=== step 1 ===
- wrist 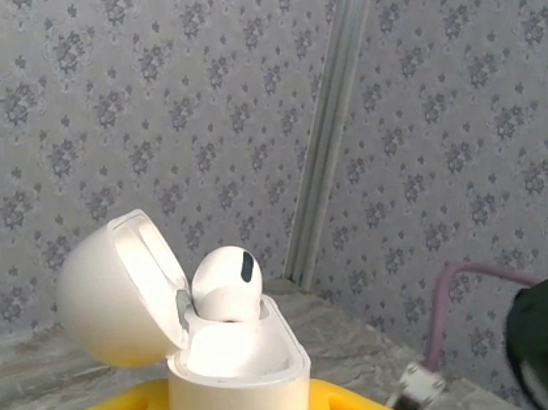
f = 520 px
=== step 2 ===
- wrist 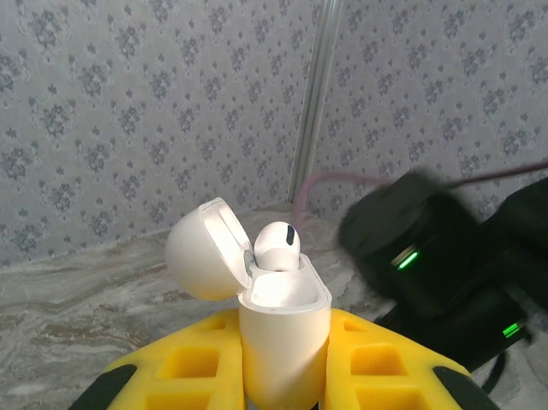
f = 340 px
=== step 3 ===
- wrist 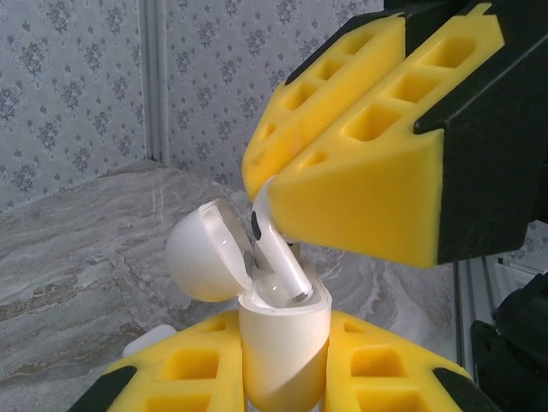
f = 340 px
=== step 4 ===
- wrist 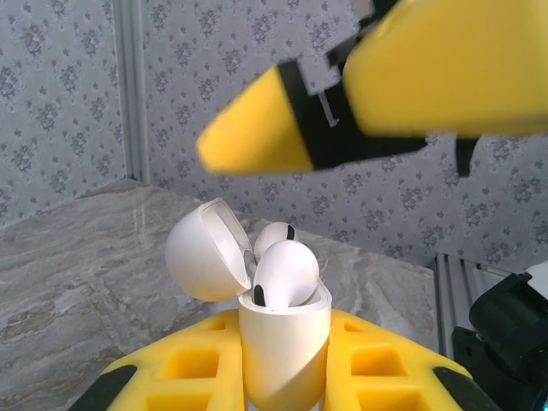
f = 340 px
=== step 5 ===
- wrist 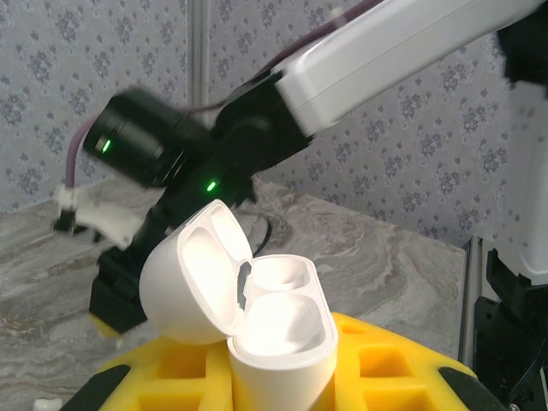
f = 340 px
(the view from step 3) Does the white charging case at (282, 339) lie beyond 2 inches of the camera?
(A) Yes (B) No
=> A
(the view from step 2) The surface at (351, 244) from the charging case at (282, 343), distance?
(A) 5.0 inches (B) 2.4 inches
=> A
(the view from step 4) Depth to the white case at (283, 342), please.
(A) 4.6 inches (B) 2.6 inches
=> B
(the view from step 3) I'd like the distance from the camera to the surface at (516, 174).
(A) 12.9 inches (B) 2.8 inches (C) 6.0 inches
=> B
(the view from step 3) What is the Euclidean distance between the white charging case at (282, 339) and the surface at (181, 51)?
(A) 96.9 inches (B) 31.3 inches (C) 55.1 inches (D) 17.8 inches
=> B
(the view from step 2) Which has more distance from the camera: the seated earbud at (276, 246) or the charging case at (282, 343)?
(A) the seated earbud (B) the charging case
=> A
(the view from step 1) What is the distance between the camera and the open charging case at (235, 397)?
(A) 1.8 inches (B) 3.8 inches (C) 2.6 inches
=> C
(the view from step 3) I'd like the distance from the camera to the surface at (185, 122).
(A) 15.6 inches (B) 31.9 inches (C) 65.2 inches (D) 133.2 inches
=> B
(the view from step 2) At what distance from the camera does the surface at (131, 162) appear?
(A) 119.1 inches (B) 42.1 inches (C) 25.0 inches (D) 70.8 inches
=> C
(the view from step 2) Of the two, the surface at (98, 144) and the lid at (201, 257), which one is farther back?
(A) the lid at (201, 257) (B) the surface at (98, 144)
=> B
